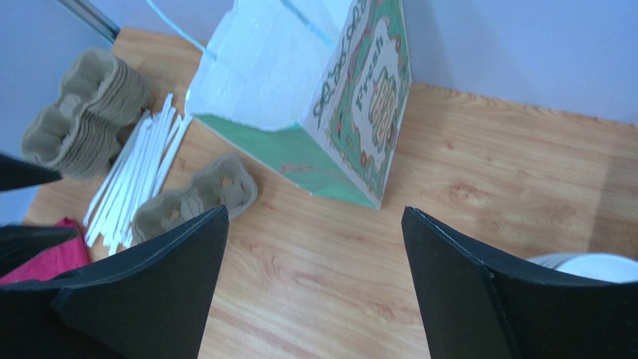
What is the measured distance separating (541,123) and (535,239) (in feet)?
0.536

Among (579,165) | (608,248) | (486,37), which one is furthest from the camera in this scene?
(579,165)

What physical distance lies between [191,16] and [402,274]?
0.550m

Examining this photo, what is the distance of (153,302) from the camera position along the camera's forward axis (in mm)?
84

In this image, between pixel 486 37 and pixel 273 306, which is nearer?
pixel 486 37

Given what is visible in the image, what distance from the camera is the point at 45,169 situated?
0.323m

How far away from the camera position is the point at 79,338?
6.0cm

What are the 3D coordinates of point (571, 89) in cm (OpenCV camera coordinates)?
(32.4, -11.2, 40.1)

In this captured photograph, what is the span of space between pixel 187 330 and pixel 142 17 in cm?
70.7

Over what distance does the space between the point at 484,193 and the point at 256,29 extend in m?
0.360

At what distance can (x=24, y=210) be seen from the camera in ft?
2.043

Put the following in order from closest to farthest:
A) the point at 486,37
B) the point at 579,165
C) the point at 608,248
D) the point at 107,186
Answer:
the point at 486,37 → the point at 608,248 → the point at 579,165 → the point at 107,186

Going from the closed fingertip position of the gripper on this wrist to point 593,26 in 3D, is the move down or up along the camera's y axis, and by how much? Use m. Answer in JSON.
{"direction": "up", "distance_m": 0.166}

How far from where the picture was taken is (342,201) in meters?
0.485

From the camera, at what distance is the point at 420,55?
1.448ft

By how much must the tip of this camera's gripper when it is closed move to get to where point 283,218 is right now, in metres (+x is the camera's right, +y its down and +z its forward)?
(-0.048, 0.045, 0.350)

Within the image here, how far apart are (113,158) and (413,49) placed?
0.552m

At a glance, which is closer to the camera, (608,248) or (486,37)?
(486,37)

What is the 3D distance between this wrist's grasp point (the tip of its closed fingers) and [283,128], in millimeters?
94

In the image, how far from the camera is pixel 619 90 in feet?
1.243

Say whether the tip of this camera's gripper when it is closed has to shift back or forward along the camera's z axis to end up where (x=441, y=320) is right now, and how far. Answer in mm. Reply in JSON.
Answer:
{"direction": "back", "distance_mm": 45}

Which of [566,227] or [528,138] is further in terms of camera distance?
[528,138]

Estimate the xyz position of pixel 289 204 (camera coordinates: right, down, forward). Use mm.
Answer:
(-39, 40, 503)

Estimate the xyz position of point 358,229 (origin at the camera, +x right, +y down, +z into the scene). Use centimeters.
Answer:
(6.3, 7.4, 47.0)

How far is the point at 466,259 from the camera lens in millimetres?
86

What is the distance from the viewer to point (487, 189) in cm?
44.3

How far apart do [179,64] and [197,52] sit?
0.043 metres
